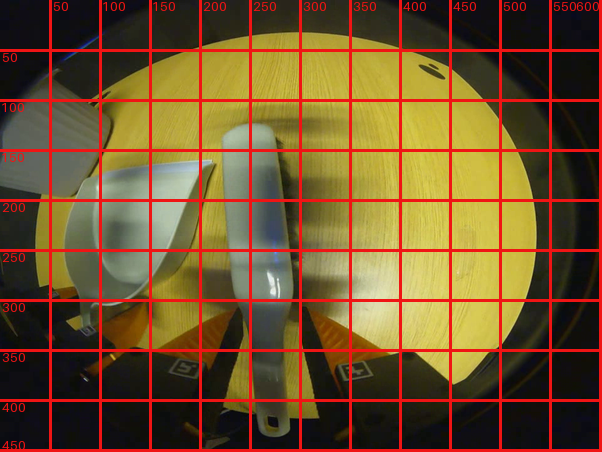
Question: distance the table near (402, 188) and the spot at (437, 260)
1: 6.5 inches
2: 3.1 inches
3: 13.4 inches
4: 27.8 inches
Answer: 2

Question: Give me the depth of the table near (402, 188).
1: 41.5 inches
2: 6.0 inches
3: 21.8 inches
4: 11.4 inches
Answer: 2

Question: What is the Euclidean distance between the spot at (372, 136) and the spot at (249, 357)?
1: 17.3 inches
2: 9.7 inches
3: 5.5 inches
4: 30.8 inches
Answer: 2

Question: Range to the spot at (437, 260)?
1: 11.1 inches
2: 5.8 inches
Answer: 2

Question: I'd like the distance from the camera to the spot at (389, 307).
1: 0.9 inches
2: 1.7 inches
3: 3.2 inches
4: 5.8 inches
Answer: 4

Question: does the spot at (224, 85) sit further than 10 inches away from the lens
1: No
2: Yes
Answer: 1

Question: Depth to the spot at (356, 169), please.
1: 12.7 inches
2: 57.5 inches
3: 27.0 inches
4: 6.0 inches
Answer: 4

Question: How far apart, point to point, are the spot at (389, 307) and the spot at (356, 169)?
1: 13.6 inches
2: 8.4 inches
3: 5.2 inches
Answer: 3

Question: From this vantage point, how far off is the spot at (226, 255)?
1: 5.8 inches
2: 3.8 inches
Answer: 1

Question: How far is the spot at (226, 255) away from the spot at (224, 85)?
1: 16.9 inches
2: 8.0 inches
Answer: 2

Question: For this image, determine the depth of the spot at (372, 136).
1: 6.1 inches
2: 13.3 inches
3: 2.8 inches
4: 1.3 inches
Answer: 1

